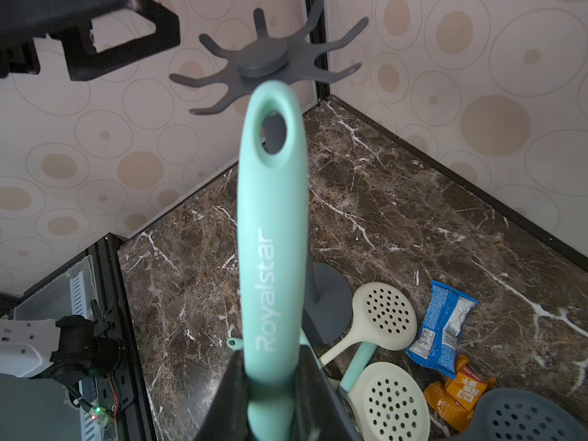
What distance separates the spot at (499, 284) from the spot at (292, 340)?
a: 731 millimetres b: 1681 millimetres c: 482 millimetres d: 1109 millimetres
c
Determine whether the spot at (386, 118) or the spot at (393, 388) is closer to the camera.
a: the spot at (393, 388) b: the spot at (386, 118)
a
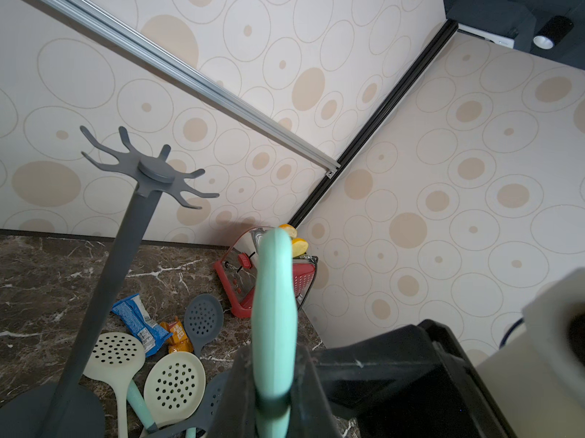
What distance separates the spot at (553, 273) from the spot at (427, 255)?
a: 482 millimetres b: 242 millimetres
b
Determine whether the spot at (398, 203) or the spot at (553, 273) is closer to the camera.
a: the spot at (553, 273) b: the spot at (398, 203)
a
